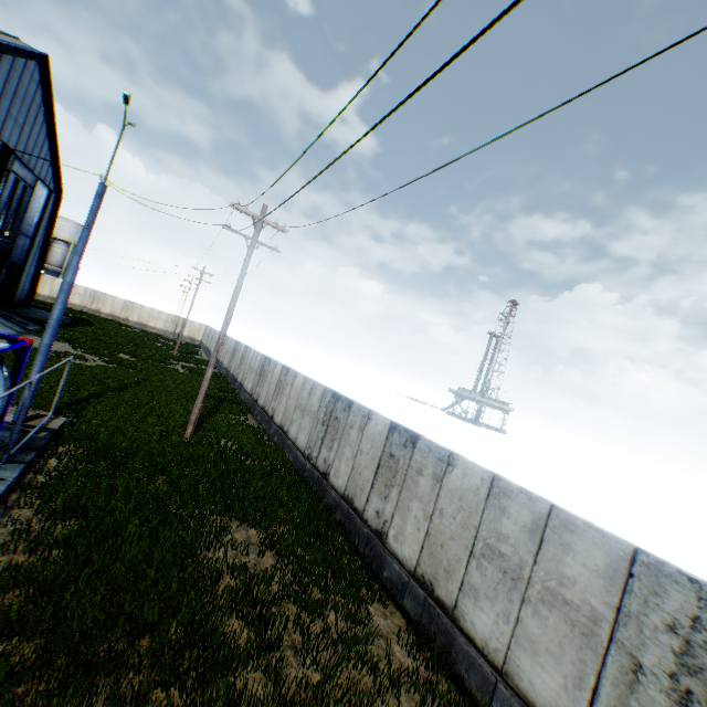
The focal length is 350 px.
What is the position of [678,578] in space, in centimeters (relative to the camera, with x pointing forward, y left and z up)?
(450, -414, -286)

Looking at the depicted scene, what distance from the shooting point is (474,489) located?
734 centimetres

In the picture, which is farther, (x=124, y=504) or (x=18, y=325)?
(x=18, y=325)

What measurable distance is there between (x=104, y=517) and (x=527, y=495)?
869 cm

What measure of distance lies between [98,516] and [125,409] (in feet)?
29.0

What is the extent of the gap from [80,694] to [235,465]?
27.3 ft

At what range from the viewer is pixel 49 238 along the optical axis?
3291cm

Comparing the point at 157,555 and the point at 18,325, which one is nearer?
the point at 157,555

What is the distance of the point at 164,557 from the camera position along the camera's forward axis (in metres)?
6.81

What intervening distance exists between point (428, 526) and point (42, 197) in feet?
126

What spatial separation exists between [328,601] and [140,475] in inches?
262

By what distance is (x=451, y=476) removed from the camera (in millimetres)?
7934

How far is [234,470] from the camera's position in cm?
1248

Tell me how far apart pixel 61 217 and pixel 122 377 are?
167 ft

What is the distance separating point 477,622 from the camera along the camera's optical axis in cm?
648

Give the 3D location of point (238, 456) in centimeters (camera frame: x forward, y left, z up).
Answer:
(1405, 459, -410)

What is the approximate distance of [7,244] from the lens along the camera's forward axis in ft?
84.3

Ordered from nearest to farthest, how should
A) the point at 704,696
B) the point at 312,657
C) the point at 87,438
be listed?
the point at 704,696
the point at 312,657
the point at 87,438

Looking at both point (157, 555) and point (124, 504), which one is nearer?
point (157, 555)

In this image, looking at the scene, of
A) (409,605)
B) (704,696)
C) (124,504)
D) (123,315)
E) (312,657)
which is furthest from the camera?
(123,315)

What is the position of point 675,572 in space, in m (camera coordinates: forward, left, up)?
(4.54, -4.13, -2.81)

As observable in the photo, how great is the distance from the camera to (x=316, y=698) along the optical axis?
17.5 feet

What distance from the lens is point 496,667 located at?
5.99 meters
